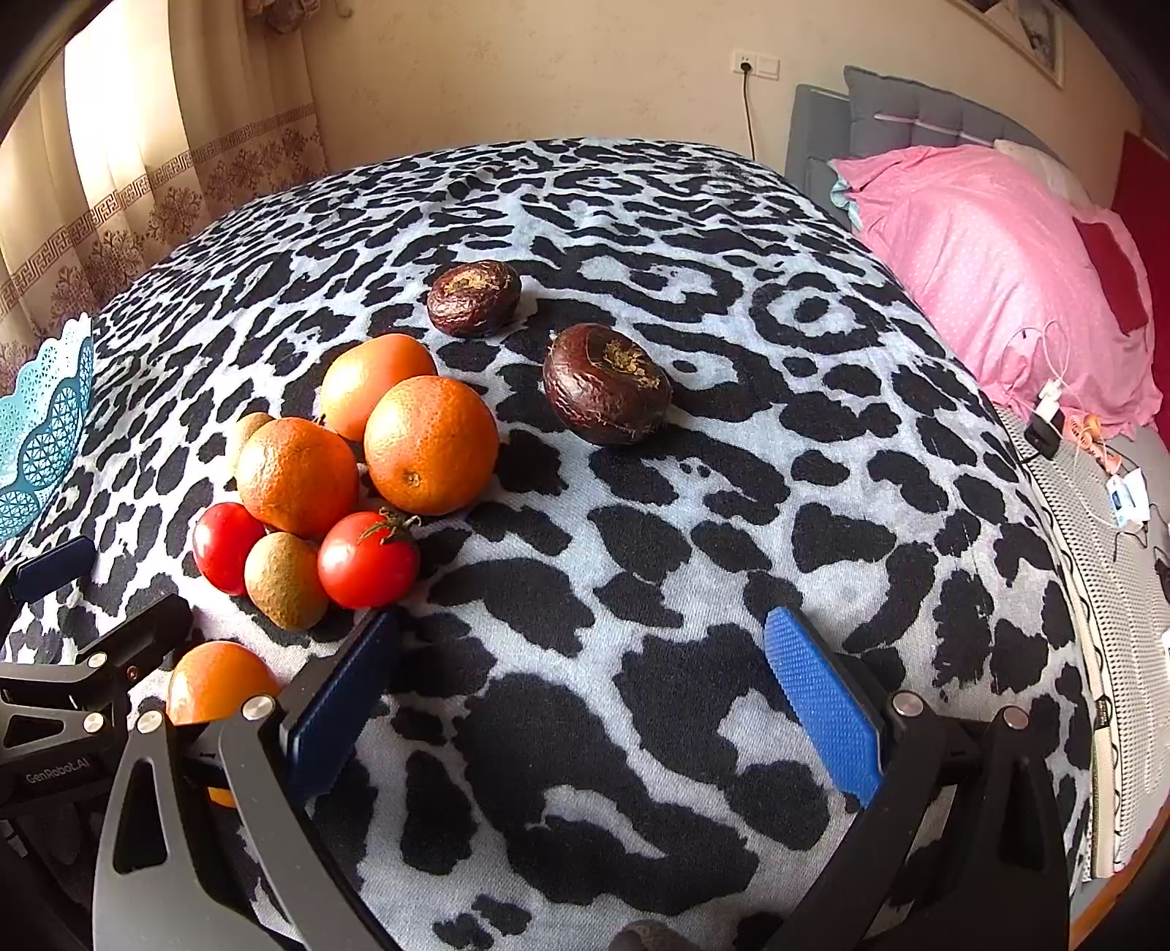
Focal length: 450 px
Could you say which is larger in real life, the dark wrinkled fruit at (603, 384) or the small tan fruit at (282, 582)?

dark wrinkled fruit

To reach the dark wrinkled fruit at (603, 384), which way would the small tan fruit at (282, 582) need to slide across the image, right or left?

right

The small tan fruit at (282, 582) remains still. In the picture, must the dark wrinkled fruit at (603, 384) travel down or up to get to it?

down

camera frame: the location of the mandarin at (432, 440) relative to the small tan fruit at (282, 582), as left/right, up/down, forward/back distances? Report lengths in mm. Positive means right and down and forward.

[+41, -37, +12]

